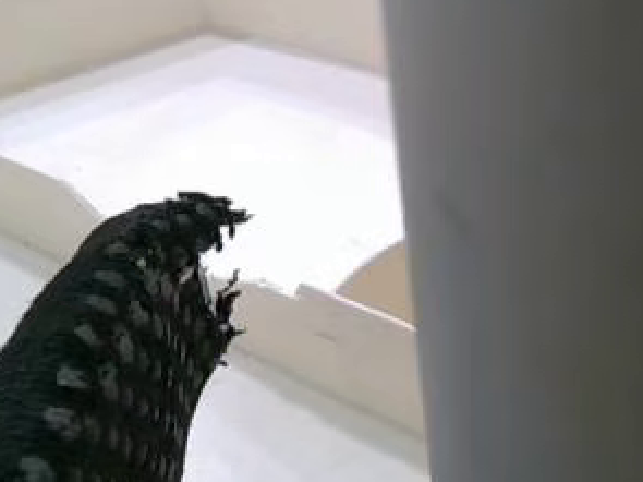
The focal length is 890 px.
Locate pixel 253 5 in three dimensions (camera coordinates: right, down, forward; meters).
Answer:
(-0.021, -0.076, 0.285)

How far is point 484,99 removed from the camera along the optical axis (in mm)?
59

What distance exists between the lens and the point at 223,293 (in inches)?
3.68

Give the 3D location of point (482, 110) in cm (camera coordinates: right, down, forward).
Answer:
(1.1, -0.9, 6.0)

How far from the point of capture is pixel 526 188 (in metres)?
0.059

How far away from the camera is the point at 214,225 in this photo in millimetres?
95

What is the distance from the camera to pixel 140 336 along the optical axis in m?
0.077

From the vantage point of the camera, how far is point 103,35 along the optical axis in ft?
0.945

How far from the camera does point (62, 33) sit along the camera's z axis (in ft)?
0.931

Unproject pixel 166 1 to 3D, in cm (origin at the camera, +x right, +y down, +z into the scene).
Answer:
(-5.0, -7.8, 28.9)

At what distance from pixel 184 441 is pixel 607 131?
4.8 cm

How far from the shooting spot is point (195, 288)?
8.9 cm

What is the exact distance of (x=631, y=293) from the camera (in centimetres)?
5.9

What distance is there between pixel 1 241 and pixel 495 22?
184mm
